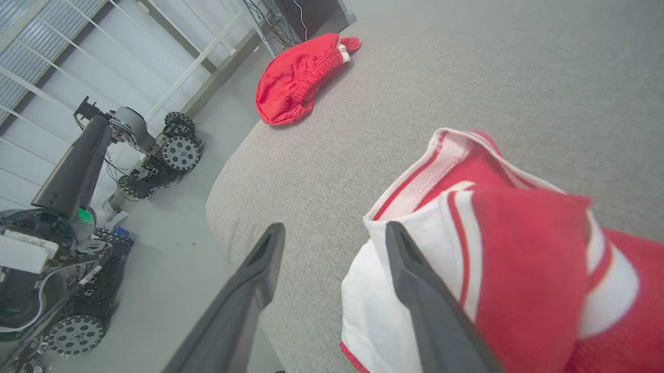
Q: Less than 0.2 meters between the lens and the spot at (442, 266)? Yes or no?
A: Yes.
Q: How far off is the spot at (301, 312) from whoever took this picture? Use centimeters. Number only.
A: 21.5
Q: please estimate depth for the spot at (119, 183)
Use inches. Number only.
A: 67.1
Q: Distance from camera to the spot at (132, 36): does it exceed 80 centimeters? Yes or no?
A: Yes.
